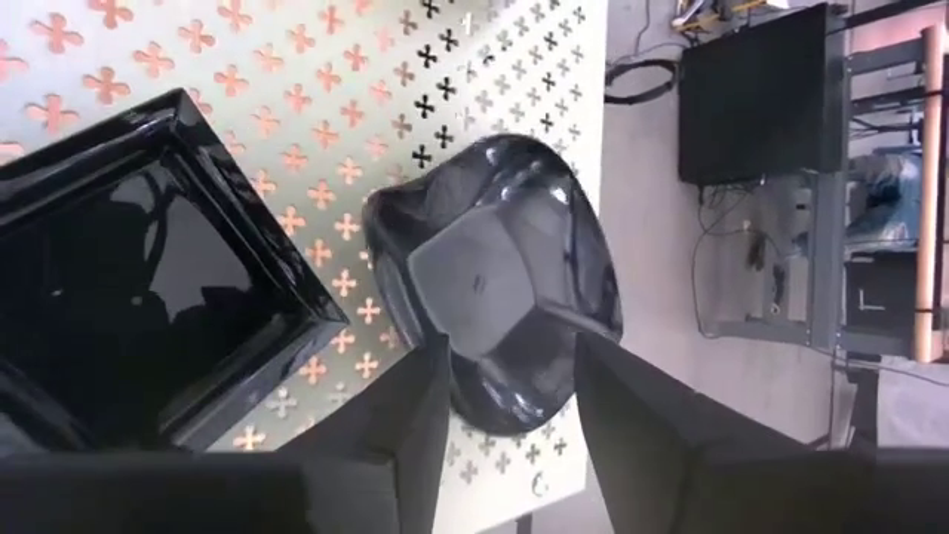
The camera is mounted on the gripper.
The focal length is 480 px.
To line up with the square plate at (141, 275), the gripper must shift left.
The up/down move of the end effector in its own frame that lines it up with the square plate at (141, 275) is 0.02 m up.
